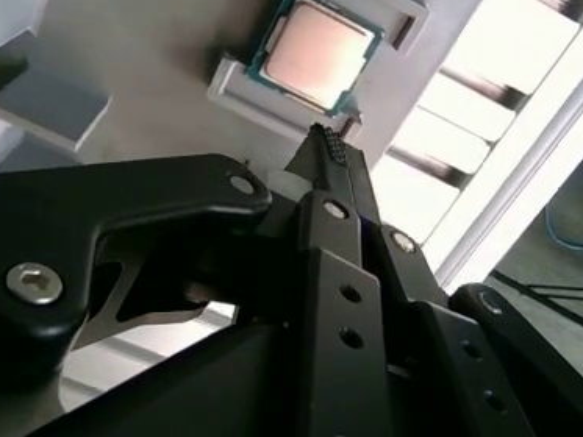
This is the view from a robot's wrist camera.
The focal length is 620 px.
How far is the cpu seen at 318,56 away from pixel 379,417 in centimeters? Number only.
16.4

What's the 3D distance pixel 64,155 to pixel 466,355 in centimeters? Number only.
20.5

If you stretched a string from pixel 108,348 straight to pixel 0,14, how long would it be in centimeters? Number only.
18.4

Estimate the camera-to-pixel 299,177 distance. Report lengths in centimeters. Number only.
14.6

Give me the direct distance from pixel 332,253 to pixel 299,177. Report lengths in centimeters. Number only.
4.4

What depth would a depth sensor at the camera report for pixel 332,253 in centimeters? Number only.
10.4

